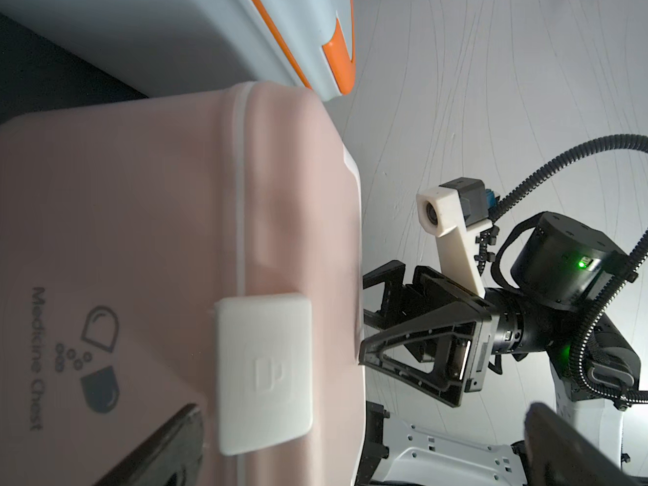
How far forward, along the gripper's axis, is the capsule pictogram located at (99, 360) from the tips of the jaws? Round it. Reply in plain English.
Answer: 3 cm from the fingertips.
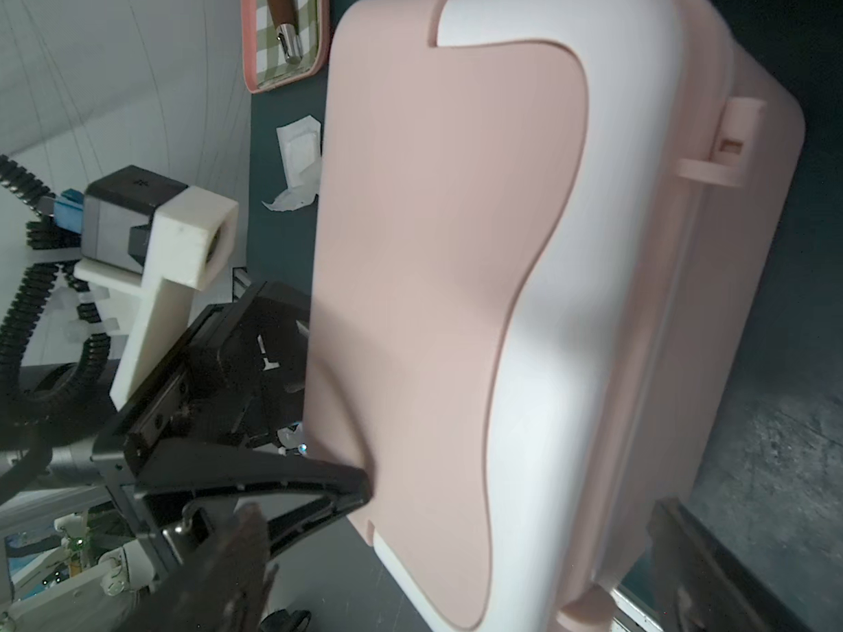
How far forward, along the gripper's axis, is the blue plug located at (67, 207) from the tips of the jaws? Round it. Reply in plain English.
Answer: 11 cm from the fingertips.
